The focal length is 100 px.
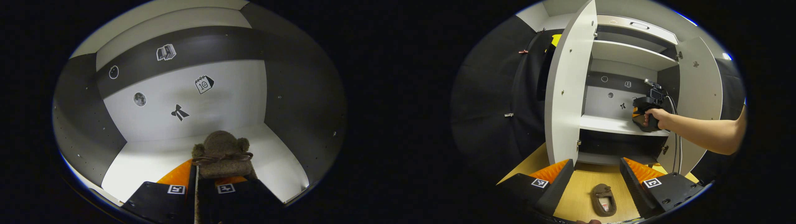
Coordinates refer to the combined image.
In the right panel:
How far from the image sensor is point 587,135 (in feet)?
2.292

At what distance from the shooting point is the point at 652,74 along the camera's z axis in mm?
625

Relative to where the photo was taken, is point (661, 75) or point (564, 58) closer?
point (564, 58)

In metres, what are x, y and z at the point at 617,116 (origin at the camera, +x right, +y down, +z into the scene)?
(0.146, 0.031, 0.694)

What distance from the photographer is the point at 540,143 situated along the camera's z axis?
0.904m

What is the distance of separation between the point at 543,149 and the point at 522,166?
0.883ft

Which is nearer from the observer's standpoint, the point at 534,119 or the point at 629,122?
the point at 629,122

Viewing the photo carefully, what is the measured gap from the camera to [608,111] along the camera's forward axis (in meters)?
0.687

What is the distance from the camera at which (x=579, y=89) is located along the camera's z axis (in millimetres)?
318

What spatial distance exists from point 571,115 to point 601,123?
0.833ft

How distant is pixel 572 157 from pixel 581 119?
0.773 feet

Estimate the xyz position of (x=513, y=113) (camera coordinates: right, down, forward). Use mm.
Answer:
(-767, 1, 682)

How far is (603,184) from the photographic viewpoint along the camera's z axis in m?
0.373

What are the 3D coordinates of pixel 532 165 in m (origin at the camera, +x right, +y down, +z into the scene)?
(-0.393, 0.362, 0.435)

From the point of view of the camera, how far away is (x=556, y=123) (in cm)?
17.1

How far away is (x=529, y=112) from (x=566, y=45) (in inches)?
35.60

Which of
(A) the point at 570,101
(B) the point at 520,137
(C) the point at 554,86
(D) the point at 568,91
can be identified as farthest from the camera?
(B) the point at 520,137

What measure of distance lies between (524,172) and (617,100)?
808mm

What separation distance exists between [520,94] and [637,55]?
3.203 feet

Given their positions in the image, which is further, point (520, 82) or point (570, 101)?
point (520, 82)

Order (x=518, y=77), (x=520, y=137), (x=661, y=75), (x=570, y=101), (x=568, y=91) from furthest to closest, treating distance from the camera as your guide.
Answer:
1. (x=520, y=137)
2. (x=518, y=77)
3. (x=661, y=75)
4. (x=570, y=101)
5. (x=568, y=91)

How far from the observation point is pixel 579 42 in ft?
0.612

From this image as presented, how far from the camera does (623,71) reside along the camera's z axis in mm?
632
